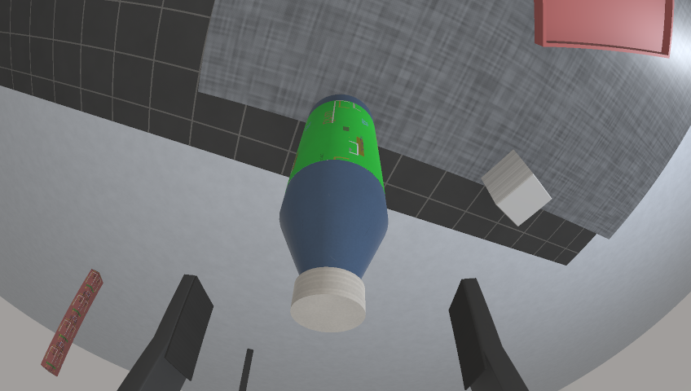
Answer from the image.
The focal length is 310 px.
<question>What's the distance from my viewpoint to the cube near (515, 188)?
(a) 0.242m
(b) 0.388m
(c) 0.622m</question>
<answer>a</answer>
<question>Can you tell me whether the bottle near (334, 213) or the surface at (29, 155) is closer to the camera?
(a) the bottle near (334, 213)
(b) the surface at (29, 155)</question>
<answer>a</answer>
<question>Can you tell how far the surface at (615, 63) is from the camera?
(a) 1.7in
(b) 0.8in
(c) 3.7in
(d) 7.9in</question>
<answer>d</answer>
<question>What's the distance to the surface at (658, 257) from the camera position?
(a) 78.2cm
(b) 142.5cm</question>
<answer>b</answer>
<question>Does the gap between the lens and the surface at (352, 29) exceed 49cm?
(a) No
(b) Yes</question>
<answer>a</answer>
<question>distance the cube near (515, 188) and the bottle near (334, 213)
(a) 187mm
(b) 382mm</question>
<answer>a</answer>
